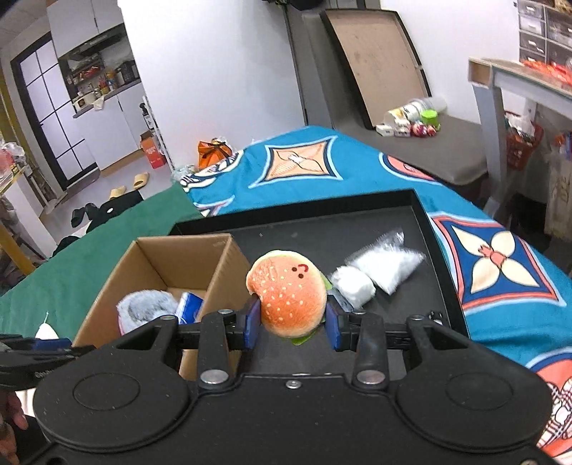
### How far away does the black tray at (357, 229) sit from the point where this was shot, in m? Roughly is fine.
0.39

### Could you tell me how far apart the point at (480, 286) and the point at (486, 83) really are, in m? Roughly is fine.
0.30

